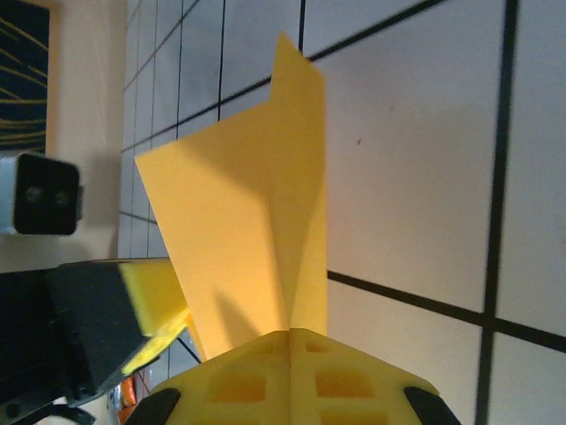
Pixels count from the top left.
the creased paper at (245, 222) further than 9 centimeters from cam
yes
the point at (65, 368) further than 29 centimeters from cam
no
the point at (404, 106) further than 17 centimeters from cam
no
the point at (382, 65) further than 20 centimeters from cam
no
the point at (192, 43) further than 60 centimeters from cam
no
